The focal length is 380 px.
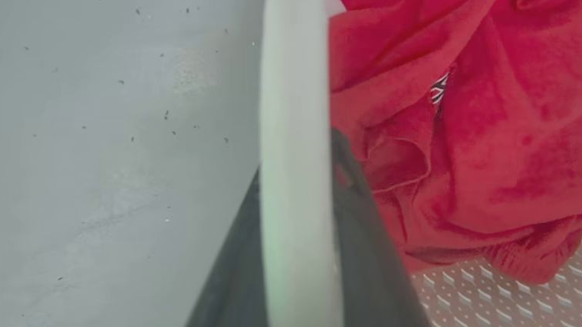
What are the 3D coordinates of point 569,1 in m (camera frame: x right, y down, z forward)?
(0.150, -0.086, 0.182)

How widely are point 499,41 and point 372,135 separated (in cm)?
8.1

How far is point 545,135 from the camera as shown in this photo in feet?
0.605

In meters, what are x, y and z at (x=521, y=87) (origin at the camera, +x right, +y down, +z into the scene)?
(0.116, -0.038, 0.179)

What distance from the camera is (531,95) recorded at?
0.597ft

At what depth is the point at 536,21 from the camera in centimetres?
18.2

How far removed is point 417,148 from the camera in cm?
18.6

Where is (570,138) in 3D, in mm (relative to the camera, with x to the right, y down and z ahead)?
(150, -12, 190)

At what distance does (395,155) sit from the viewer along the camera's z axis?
191mm

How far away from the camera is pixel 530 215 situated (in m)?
0.193

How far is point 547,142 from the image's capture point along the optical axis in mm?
187

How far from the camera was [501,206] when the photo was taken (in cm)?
19.0

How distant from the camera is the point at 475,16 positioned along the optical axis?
0.550 feet
